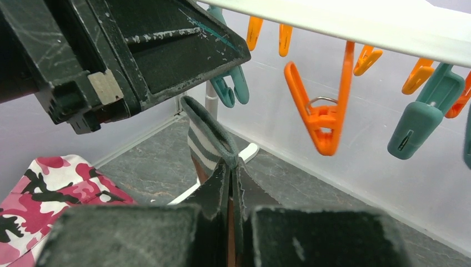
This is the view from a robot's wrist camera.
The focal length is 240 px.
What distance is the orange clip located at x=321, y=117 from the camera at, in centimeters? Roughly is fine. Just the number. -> 13
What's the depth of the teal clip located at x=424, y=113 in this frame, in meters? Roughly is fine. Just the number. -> 0.11
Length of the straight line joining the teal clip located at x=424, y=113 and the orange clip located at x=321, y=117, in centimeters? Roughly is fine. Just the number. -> 4
